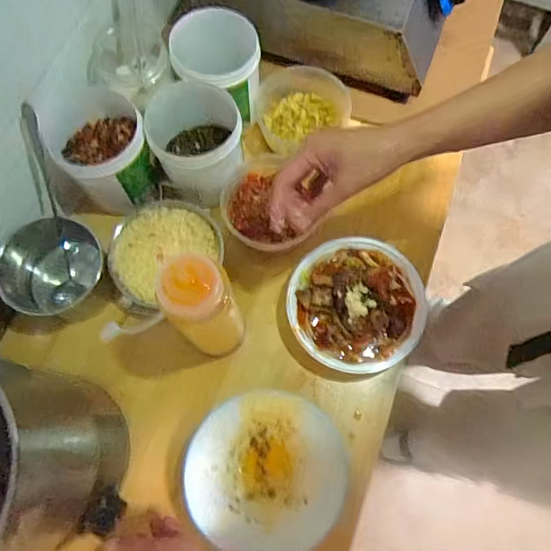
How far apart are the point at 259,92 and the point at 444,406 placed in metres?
0.825

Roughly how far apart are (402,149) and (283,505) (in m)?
0.406

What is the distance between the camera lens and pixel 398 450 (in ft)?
3.777

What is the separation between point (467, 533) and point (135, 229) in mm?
1209

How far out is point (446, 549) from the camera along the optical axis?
3.951 feet

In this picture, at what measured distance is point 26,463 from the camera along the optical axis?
40.1cm

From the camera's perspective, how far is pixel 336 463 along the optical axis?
0.507 metres

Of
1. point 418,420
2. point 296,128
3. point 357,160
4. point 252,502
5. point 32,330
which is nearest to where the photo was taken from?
point 357,160

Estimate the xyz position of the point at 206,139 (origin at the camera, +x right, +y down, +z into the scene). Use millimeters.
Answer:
(-95, -187, 639)

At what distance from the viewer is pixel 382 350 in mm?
542

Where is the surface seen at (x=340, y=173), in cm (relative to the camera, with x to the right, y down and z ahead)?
(5.9, -9.0, 40.6)

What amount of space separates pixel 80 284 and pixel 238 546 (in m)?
0.376

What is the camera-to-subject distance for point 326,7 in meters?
0.606

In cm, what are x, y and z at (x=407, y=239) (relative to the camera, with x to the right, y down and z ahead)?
(18.1, -4.9, 61.7)

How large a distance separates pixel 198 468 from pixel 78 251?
317 millimetres

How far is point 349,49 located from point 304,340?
0.444m

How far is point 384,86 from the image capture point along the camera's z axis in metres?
0.659

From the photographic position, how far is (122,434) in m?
0.517

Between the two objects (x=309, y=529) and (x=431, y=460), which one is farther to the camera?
(x=431, y=460)

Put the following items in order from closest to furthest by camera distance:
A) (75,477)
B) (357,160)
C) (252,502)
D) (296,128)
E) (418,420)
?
(357,160), (75,477), (252,502), (296,128), (418,420)

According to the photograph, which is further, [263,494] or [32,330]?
[32,330]

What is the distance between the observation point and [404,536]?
3.994 ft

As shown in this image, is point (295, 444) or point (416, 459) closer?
point (295, 444)
